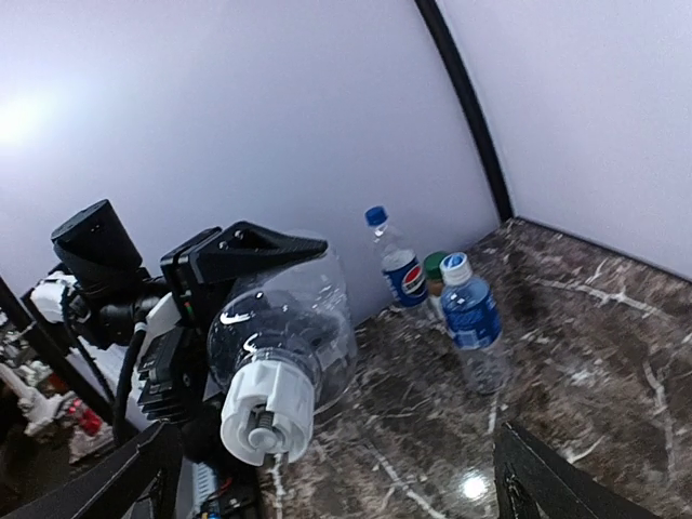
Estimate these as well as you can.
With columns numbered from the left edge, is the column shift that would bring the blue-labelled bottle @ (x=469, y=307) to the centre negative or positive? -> negative
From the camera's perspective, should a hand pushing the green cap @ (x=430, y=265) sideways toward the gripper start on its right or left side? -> right
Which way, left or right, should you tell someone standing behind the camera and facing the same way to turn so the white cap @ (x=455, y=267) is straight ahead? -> right
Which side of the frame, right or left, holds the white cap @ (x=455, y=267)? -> right
